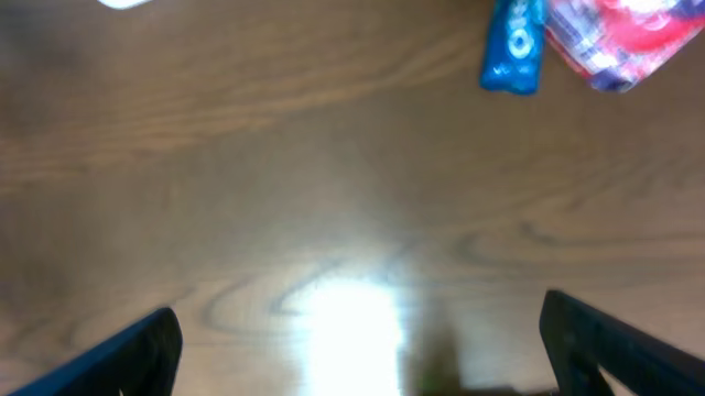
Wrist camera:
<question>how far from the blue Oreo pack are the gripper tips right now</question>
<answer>37.3cm.</answer>
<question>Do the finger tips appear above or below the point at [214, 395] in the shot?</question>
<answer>Above.</answer>
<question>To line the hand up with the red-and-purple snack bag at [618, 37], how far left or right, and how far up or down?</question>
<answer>Right by 24.6cm; up by 6.9cm.</answer>
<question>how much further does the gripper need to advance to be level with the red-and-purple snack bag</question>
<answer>28.7cm.</answer>
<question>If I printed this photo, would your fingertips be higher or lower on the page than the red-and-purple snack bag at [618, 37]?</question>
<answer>Lower.</answer>
